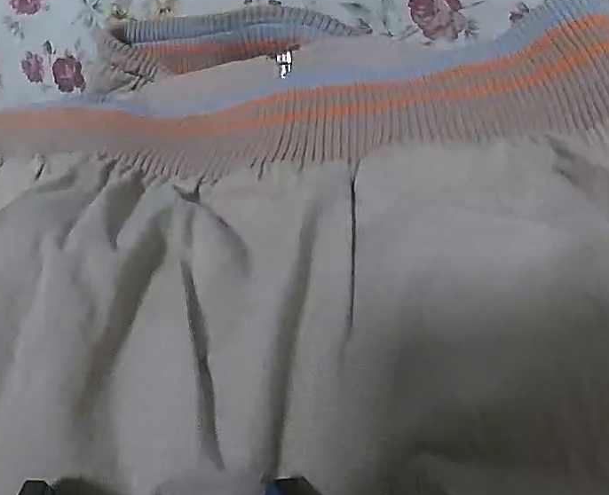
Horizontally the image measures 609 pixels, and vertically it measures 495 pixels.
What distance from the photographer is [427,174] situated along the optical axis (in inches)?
6.45

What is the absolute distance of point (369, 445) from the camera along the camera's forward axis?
11.1cm

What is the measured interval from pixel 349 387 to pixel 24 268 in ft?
0.306

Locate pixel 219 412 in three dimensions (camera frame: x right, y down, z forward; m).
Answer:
(-0.018, 0.036, 0.115)

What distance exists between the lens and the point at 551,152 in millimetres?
155

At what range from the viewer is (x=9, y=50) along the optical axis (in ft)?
0.898

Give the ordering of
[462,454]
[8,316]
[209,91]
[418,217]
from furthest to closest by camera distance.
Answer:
[209,91], [418,217], [8,316], [462,454]

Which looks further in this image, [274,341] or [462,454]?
[274,341]

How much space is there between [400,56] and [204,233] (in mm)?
109

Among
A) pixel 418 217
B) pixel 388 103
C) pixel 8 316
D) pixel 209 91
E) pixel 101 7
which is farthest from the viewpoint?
pixel 101 7

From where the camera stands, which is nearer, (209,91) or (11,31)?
(209,91)

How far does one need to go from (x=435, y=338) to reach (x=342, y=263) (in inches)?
1.35

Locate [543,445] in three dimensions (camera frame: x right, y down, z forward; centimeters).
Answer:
(5.3, 3.8, 10.3)

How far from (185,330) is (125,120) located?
13.2cm

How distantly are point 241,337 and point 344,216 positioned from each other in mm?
50

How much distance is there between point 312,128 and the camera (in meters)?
0.193

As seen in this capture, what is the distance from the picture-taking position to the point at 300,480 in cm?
10.6

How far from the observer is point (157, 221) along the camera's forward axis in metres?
0.162

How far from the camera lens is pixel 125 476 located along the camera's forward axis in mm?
103

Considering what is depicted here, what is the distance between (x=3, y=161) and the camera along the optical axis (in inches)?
8.32

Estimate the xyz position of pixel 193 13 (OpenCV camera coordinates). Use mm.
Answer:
(-47, -117, 251)

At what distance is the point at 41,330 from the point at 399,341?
8.7 centimetres

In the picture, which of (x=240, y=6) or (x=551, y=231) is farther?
(x=240, y=6)
